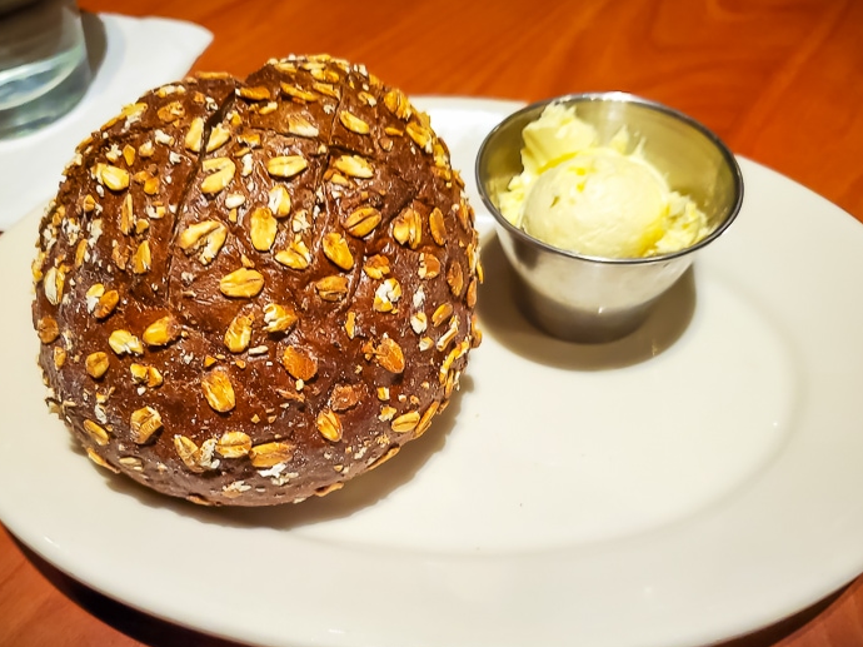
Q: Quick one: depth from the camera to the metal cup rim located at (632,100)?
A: 28.5 cm
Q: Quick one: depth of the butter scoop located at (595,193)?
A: 26.0 cm
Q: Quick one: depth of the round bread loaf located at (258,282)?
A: 20.0 cm
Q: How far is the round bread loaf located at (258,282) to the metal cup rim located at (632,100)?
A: 13.3 cm
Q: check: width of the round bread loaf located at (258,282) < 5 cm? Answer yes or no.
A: no
